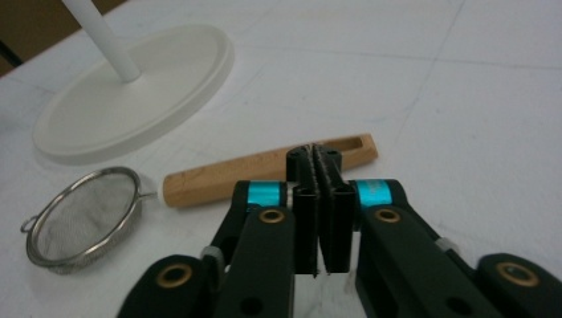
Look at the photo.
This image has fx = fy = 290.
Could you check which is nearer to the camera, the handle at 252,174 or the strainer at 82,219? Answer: The handle is nearer the lens.
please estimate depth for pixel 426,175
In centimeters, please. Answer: It's roughly 14.3 cm from the lens.
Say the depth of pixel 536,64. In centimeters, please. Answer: I'd say 17.2 cm.
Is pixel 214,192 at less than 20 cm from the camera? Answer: yep
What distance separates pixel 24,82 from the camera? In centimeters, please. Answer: I'd say 41.0 cm.
